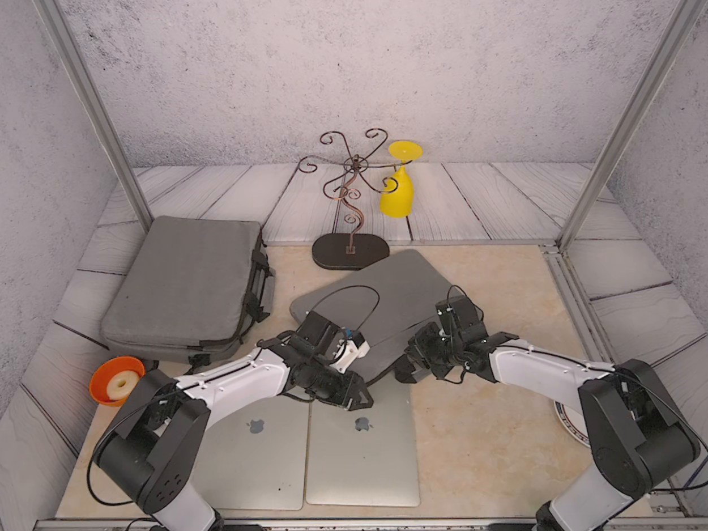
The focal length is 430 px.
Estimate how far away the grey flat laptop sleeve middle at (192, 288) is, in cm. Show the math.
Edges: (120, 284), (265, 293)
Actual size: about 34.7 cm
Size in pixels = sqrt((265 - 120)^2 + (293 - 284)^2) = 145 px
Depth = focal length * actual size / size in pixels = 430 * 34.7 / 145 = 102.9 cm
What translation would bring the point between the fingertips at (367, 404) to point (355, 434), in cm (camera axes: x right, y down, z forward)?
-2.2, 7.3, 3.3
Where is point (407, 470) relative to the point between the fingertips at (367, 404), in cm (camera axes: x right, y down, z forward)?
7.5, 12.3, -1.5
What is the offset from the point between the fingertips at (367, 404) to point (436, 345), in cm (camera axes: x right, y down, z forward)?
12.9, -11.9, -2.5
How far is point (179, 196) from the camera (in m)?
1.155
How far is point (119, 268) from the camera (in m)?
1.062
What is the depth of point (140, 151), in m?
1.045
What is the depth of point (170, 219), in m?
1.195
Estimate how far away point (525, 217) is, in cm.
121.3
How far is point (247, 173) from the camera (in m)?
1.103
